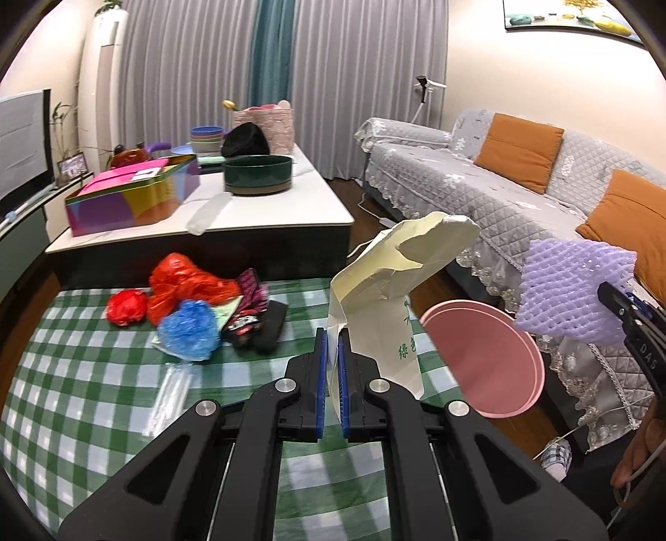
1. What is the depth value of the spot at x=382, y=208? Tell me briefly.
Around 63.5 inches.
2. The cream paper bag at x=387, y=300 — depth? Tell me briefly.
5.9 inches from the camera.
3. Camera distance of the dark green bowl at x=258, y=175? Tell me briefly.
Roughly 16.7 inches.
4. From where the camera sits, does the pink bin at x=483, y=358 lie nearer than the blue wad at x=190, y=331?
no
5. The spot at x=379, y=266 closer than 3.3 inches to the lens?
no
6. What's the as-the-crow-flies distance from the dark green bowl at x=258, y=175 to the blue wad at x=190, y=331? Tell me briefly.
Roughly 11.7 inches.
